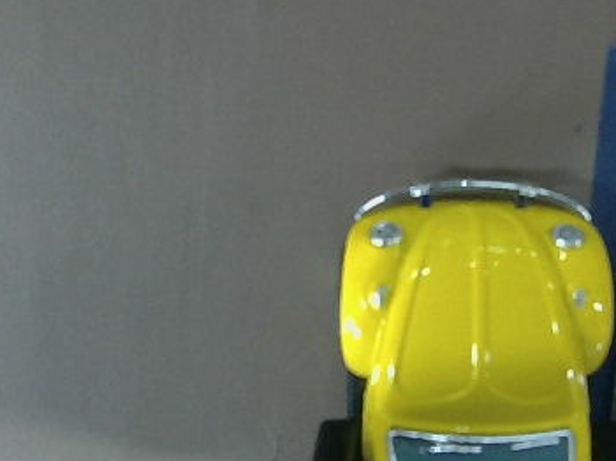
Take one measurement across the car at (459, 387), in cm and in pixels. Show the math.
True size: about 3.7 cm
Opposite edges: (365, 387), (586, 387)
Size in the image = 586 - 365 = 221 px
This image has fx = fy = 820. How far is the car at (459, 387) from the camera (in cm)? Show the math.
Distance = focal length * true size / size in the image = 820 * 3.7 / 221 = 13.7 cm
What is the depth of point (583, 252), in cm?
14.2
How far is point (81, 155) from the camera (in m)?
0.157
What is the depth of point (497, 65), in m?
0.156
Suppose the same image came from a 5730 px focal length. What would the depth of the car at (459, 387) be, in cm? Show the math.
Distance = focal length * true size / size in the image = 5730 * 3.7 / 221 = 95.9 cm
